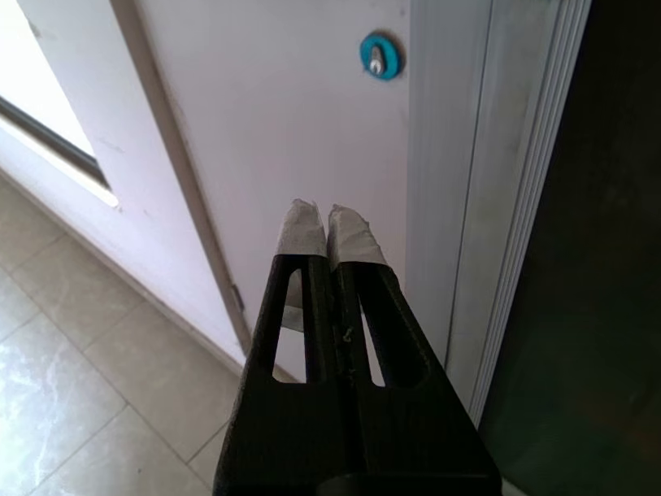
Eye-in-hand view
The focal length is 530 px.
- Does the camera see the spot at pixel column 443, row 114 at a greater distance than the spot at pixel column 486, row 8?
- Yes.
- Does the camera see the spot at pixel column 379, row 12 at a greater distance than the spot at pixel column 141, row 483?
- No.
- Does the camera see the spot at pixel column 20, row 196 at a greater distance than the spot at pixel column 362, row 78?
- Yes.
